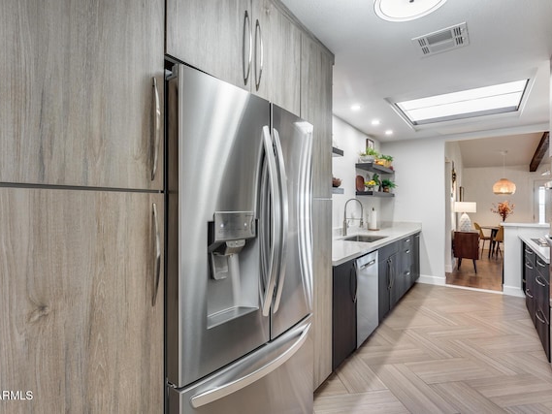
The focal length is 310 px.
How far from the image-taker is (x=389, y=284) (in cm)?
333

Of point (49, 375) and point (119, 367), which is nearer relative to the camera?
point (49, 375)

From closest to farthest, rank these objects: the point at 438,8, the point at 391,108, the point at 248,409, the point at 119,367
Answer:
the point at 119,367
the point at 248,409
the point at 438,8
the point at 391,108

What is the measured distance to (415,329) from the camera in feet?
10.4

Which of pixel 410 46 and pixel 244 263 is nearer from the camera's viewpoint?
pixel 244 263

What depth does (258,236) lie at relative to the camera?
1.28 metres

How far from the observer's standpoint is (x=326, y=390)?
84.2 inches

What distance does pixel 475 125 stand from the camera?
4.09 metres

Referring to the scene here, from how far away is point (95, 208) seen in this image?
2.72 ft

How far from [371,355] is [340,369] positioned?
15.2 inches

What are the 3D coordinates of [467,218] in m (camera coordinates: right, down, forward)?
(3.63, 0.22, 5.83)

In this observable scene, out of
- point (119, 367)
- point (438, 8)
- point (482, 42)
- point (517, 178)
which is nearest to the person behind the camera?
point (119, 367)

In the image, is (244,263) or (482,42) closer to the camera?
(244,263)

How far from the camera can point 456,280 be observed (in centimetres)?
509

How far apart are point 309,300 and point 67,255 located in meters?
1.24

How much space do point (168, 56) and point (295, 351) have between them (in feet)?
4.56

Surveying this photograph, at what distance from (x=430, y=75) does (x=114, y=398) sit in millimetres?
2969

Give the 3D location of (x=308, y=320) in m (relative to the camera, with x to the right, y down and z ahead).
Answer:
(0.18, 0.64, 1.72)

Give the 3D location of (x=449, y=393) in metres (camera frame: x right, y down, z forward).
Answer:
(1.19, 1.28, 2.10)

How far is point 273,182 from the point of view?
1.29m

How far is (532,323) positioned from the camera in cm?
326

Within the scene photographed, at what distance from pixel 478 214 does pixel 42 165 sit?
36.6 feet

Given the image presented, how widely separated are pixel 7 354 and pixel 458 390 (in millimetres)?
2550
